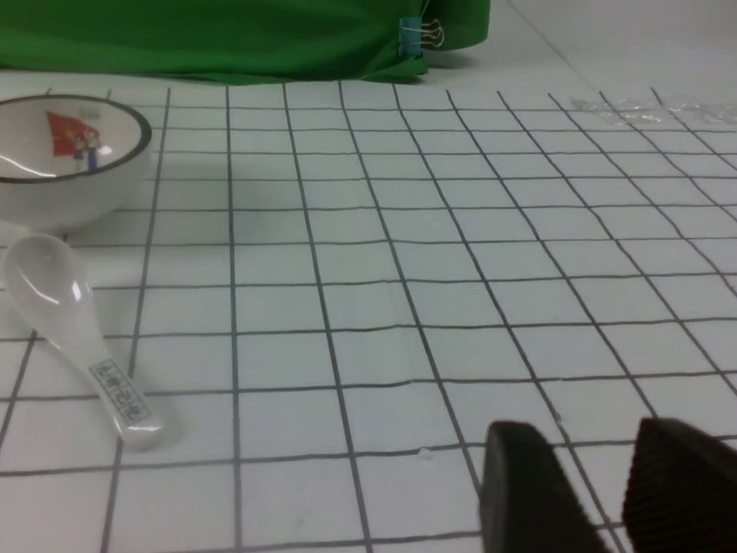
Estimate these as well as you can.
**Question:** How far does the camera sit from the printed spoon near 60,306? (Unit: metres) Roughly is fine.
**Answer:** 0.32 m.

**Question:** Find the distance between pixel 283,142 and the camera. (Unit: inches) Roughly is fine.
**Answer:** 20 in.

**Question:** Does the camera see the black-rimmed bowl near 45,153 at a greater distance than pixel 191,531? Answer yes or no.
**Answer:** Yes.

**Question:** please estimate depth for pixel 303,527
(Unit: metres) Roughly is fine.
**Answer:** 0.26 m.

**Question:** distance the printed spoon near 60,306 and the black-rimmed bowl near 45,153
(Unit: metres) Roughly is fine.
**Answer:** 0.14 m.

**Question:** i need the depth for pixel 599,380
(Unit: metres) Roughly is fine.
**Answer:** 0.36 m.

